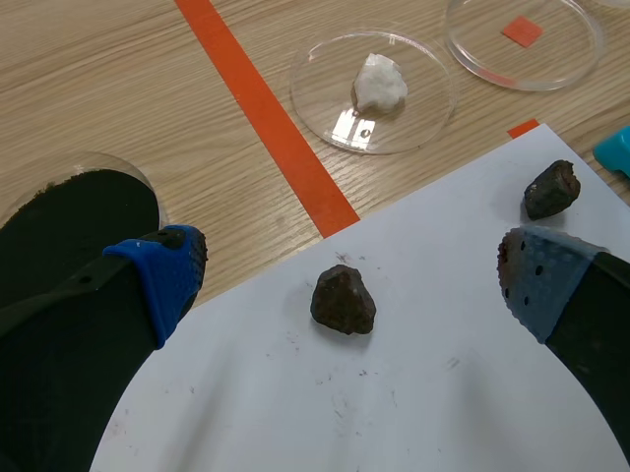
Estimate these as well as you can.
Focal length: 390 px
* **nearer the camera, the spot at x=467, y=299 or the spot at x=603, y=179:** The spot at x=467, y=299.
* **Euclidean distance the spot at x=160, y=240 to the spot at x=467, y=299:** 0.127 metres.
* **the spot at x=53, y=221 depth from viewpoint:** 0.177 metres.
